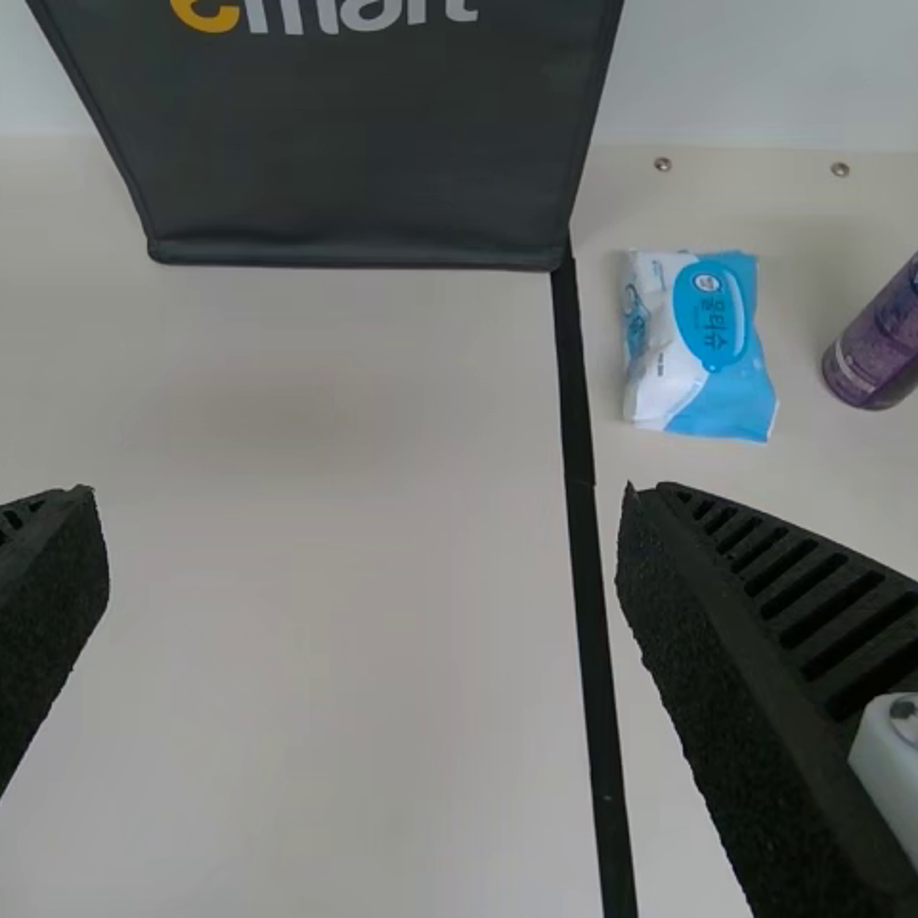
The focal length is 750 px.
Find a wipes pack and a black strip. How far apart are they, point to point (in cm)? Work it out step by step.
Wipes pack: at (697, 373), depth ≈ 44.8 cm
Black strip: at (574, 393), depth ≈ 50.2 cm
Difference across the image ≈ 6.3 cm
Depth difference = 50.2 - 44.8 = 5.4 cm
Total distance = √(difference across the image² + depth difference²) = √(6.3² + 5.4²) = 8.3 cm
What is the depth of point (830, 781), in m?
0.06
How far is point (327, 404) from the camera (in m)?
0.49
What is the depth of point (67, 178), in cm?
57.6
